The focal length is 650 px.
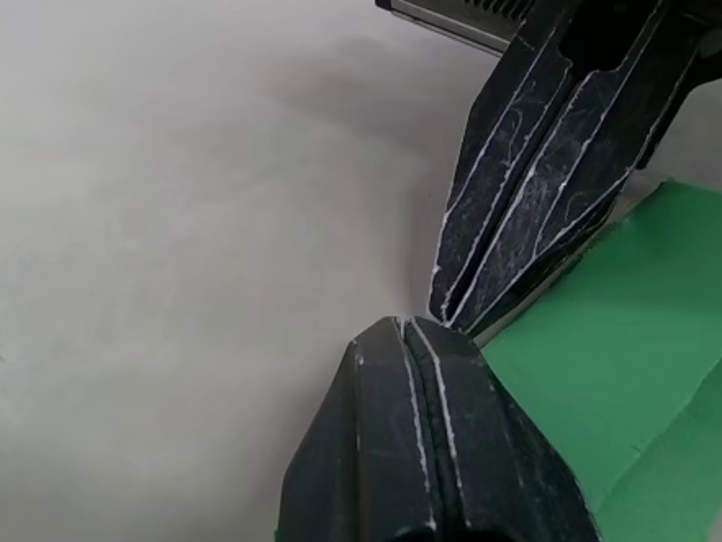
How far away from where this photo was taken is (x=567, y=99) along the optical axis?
0.113 metres

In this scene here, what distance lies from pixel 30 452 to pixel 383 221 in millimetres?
75

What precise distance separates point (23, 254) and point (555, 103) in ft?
0.327

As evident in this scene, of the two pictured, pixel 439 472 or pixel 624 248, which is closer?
pixel 439 472

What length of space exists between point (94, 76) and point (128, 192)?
48mm

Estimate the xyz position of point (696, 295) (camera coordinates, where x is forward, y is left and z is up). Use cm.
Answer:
(11.4, -5.9, -0.4)

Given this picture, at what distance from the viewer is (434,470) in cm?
6.1

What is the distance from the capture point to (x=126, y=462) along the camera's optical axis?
0.091 m

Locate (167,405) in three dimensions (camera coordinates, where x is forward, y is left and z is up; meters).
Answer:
(0.098, 0.030, -0.021)

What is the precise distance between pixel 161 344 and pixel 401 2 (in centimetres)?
10.2

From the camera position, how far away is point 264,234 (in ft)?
0.414

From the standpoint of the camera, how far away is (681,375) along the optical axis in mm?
101

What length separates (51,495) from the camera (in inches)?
3.42

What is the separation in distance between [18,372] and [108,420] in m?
0.018

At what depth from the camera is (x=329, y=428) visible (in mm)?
74

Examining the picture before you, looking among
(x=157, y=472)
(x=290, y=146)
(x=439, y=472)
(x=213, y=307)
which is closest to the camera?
(x=439, y=472)

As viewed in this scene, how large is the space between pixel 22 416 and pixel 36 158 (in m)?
0.065

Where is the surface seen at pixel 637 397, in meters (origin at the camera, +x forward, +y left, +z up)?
(0.098, -0.042, -0.019)

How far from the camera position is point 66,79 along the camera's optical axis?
0.160m

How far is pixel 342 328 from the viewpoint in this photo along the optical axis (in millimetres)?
110

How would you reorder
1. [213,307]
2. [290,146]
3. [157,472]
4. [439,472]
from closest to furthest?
[439,472]
[157,472]
[213,307]
[290,146]

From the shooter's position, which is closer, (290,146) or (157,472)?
(157,472)

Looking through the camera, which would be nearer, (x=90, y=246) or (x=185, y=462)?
(x=185, y=462)
